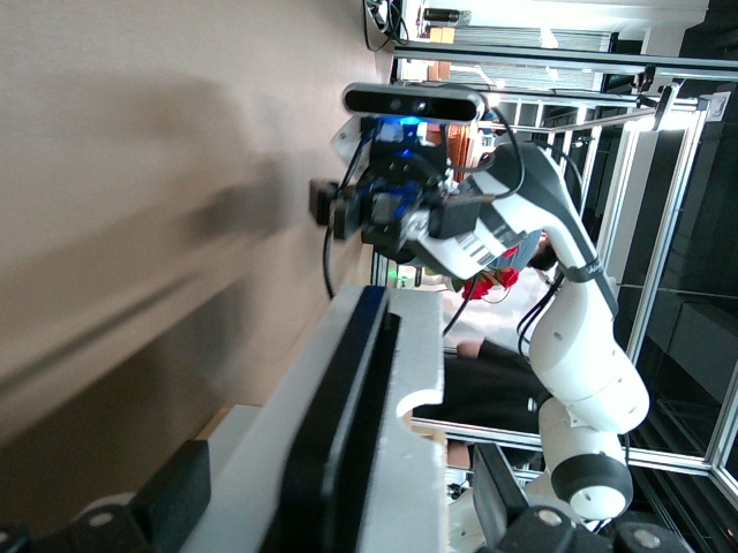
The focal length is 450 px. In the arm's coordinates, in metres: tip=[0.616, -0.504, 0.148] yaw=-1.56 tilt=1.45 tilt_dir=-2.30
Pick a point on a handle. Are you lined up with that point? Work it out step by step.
Handle: pixel (346, 426)
Where the gripper would land if lowered vertically: (273, 440)
Offset right in the picture ≈ 0.004 m
Offset up in the picture ≈ 0.011 m
Picture right, in the arm's axes = (cos(yaw), sin(yaw)) = (cos(-1.56), sin(-1.56)) = (0.011, -1.000)
Picture up, in the arm's axes = (-sin(yaw), cos(yaw)) = (1.000, 0.011)
Move = offset right · picture right + offset up · picture up = 0.004 · (0.011, -1.000) + 0.011 · (1.000, 0.011) = (0.011, -0.004) m
Target = tip + move = (0.616, -0.504) + (0.011, -0.004) = (0.627, -0.508) m
Distance to move = √(0.011² + (-0.004)²) = 0.012 m
Lined up (within 0.02 m)? 0.012 < 0.02, so yes
